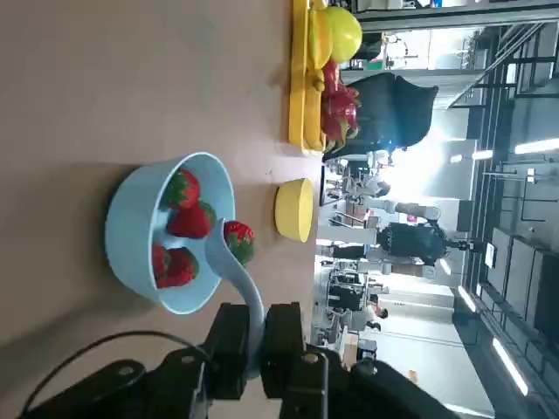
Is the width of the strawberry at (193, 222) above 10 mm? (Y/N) Y
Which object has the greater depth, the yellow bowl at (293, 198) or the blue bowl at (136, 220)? the yellow bowl
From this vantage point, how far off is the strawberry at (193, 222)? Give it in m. 0.260 m
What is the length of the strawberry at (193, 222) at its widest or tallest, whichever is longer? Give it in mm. 38 mm
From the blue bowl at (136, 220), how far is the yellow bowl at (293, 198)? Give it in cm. 38.2 cm
